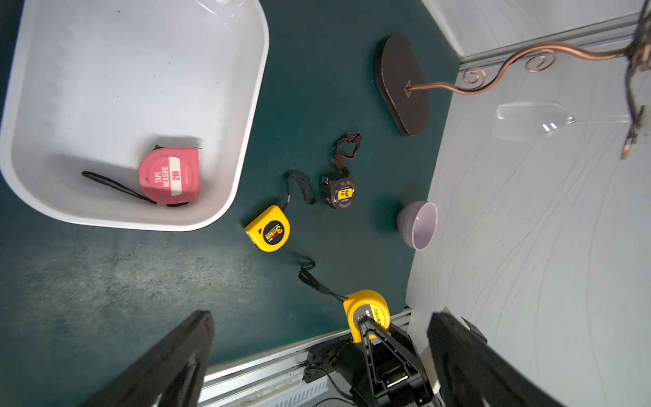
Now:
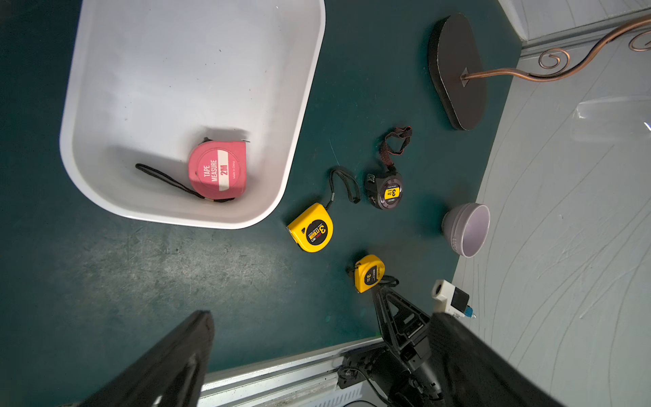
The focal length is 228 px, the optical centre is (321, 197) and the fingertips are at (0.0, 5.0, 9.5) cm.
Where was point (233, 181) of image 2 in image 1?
[186, 186]
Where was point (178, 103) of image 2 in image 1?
[127, 112]
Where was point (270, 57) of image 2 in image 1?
[221, 70]
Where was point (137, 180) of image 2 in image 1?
[83, 187]
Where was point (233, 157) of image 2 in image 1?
[185, 163]
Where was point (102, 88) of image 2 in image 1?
[43, 98]
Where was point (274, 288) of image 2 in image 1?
[234, 288]
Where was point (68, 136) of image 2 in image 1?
[6, 145]
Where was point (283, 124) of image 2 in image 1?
[234, 131]
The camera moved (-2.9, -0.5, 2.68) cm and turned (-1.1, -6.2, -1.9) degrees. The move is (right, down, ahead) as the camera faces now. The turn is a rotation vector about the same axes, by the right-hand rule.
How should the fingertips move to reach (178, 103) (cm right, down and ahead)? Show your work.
Match in image 1: (127, 112)
Lens distortion: small, but non-square pixels can throw off triangulation
Estimated depth ≈ 22.6 cm
Right of the camera ≈ -14.2 cm
Down from the camera ≈ -8.7 cm
Offset = (right, down, depth) - fingertips = (-14.2, -8.7, 22.6) - (0.0, 5.0, 9.5) = (-14.2, -13.7, 13.1) cm
Between the fingers? no
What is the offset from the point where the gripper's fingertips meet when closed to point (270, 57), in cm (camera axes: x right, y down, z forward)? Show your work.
Match in image 1: (221, 70)
Lens distortion: small
Without the rotation = (221, 70) rotated by (1.1, 6.2, 1.9) degrees = (252, 67)
Disparity in x = 252 - 270 = -18 px
Pixels from centre = 252 - 321 = -69 px
Depth = (focal length * move right - pixels from centre * move ahead) / disparity = (228 * (-2.9) - (-69) * 2.68) / (-18) = (-661.2 - (-184.92)) / (-18) = -476.28 / (-18) = 26.5 cm
Right of the camera ≈ -6.0 cm
Down from the camera ≈ -15.2 cm
Offset = (right, down, depth) - fingertips = (-6.0, -15.2, 26.5) - (0.0, 5.0, 9.5) = (-6.0, -20.2, 17.0) cm
Between the fingers? no
